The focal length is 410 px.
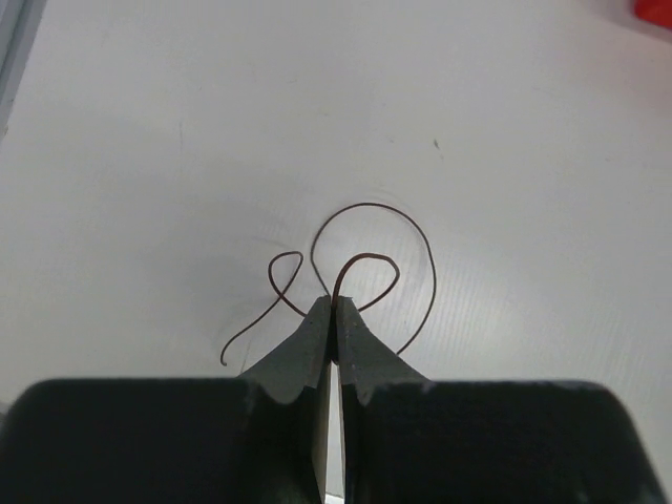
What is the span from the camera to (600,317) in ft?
1.019

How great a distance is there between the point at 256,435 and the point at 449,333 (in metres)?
0.294

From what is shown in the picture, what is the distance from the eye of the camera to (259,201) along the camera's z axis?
30.0 cm

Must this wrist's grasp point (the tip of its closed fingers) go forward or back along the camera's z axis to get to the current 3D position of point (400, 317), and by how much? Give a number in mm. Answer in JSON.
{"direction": "forward", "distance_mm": 157}

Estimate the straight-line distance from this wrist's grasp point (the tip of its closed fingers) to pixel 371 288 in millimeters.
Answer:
160

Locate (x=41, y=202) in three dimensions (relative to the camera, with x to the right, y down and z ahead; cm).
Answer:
(-20.0, -4.4, 29.7)

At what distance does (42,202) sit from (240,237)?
14.2 cm

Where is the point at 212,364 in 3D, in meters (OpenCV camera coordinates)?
(-0.081, 0.075, 0.304)

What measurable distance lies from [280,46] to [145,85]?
0.101m

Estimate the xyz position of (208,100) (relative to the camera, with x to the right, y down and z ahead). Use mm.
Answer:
(-82, -118, 298)

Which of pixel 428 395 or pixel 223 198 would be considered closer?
pixel 428 395

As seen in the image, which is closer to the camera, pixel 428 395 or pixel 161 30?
pixel 428 395

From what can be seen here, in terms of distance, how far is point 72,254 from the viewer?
0.298 metres

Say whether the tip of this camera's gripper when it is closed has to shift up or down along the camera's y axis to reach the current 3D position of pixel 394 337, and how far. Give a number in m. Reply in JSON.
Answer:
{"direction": "down", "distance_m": 0.038}

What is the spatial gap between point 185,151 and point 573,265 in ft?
0.996

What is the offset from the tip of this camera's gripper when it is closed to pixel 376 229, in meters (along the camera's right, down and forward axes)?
(0.041, -0.042, 0.154)

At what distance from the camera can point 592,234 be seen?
0.309m

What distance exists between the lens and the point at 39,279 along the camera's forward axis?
29.9 cm

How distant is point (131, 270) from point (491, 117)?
0.289 meters

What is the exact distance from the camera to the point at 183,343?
11.92 inches

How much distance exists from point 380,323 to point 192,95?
21.5 cm

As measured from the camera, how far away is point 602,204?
30.8 cm

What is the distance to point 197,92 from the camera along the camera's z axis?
0.976 feet

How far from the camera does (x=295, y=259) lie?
0.302 metres

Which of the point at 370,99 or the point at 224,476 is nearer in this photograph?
the point at 224,476
